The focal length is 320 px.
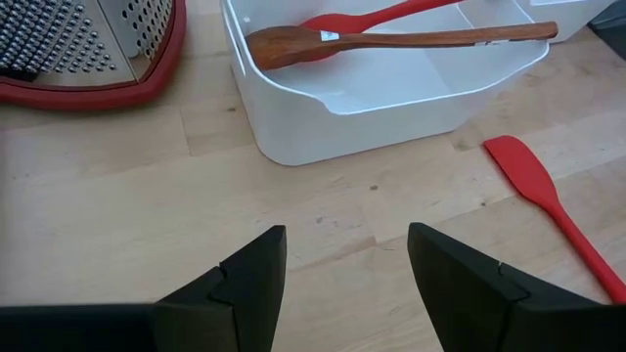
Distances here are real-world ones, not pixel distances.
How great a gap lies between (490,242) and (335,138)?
13.1 cm

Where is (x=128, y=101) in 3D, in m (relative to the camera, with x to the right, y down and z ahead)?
(-0.122, -0.051, 0.204)

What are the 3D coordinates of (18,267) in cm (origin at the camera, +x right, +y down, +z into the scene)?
(-15.3, 4.5, 16.1)

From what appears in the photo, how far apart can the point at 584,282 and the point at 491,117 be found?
0.474 feet

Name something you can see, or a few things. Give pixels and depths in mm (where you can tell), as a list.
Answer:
- white tray (392, 98)
- brown spoon (392, 41): 222 mm

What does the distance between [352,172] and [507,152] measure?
137mm

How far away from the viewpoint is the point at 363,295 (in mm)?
186

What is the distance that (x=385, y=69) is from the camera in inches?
11.21

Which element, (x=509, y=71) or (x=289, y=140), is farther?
(x=509, y=71)

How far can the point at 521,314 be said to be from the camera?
0.055 m

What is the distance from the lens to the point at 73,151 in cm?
19.6

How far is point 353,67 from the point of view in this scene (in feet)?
0.913

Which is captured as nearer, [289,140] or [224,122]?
[289,140]

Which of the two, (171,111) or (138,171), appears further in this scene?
(171,111)

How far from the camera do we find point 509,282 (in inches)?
2.55

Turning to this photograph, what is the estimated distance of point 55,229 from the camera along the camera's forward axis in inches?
6.81

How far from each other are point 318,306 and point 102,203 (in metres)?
0.139

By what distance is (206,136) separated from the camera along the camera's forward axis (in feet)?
0.719
